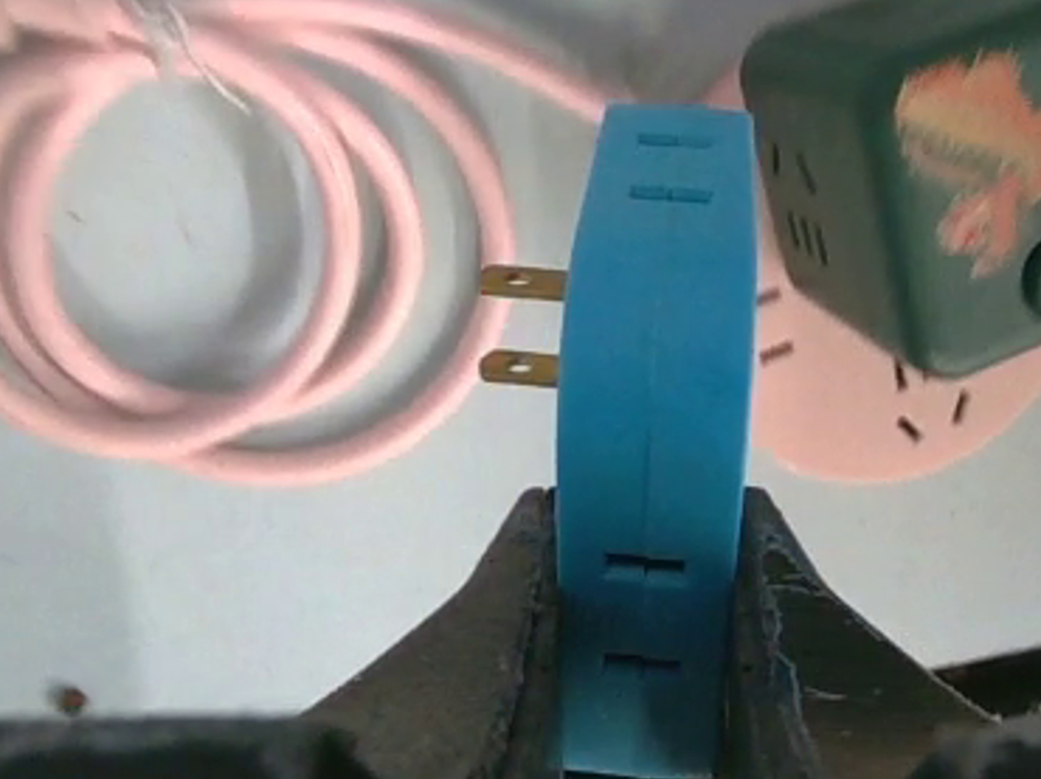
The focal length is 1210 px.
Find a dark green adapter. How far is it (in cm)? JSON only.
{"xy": [963, 99], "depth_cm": 18.4}
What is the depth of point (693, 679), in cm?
11.6
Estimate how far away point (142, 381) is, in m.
0.238
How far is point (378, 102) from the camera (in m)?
0.242
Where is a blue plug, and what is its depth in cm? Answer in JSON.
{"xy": [656, 361], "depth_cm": 10.2}
